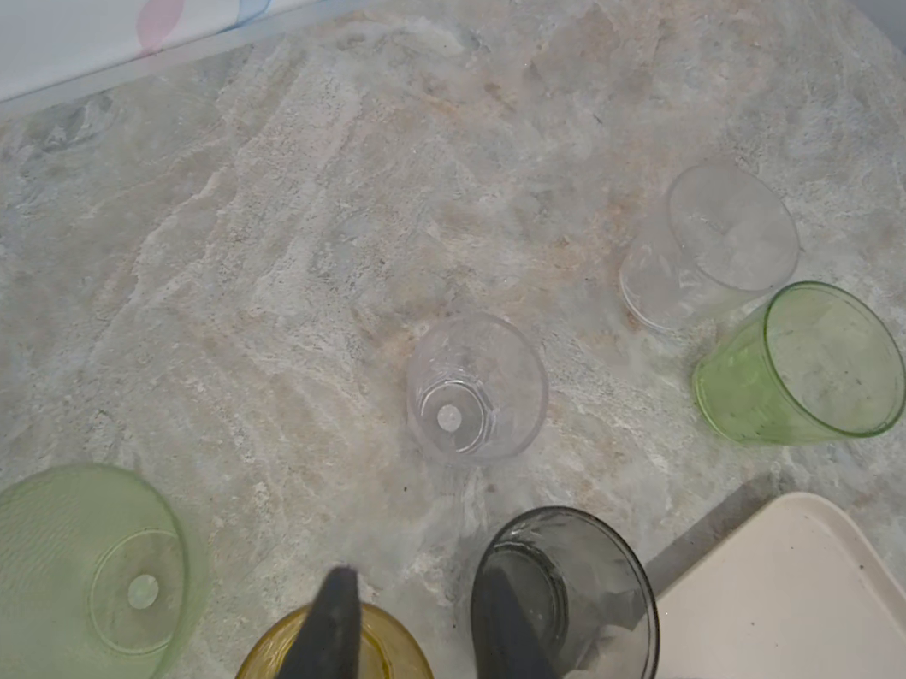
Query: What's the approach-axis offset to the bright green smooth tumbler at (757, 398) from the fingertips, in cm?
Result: 16 centimeters.
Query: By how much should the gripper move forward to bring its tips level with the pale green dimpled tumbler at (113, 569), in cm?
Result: 12 centimeters.
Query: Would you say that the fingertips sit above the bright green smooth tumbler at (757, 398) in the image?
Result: No.
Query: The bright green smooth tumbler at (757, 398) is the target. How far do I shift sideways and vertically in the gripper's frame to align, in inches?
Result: 7 inches to the right, 4 inches down.
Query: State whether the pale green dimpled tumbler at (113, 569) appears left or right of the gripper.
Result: Left.
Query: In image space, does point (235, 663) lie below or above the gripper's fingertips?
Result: Below.
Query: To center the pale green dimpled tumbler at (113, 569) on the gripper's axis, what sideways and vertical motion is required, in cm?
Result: 14 centimeters to the left, 15 centimeters down.
